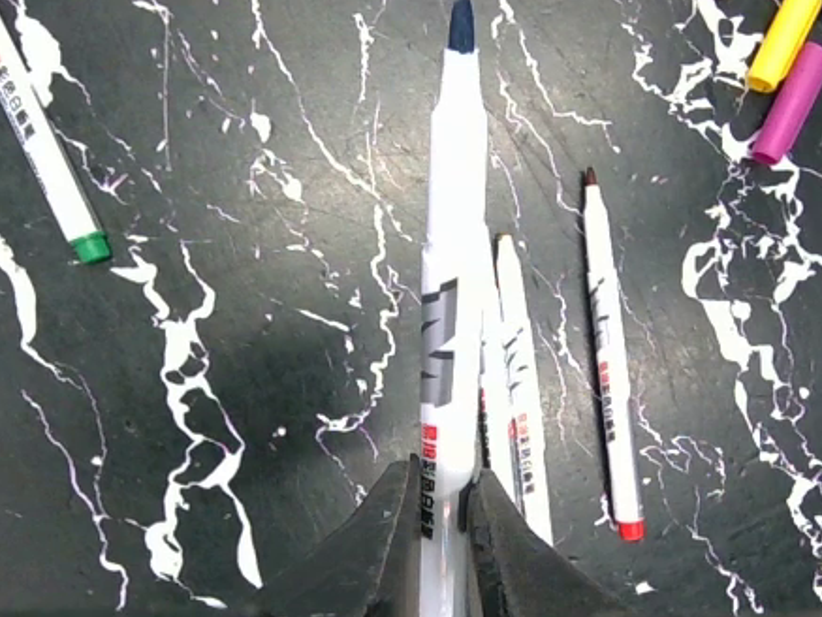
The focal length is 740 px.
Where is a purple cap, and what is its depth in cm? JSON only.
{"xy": [802, 85], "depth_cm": 25.8}
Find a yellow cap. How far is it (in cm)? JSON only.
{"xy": [794, 19], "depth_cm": 25.4}
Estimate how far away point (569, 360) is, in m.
0.268
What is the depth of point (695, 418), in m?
0.280
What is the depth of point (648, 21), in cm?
25.5
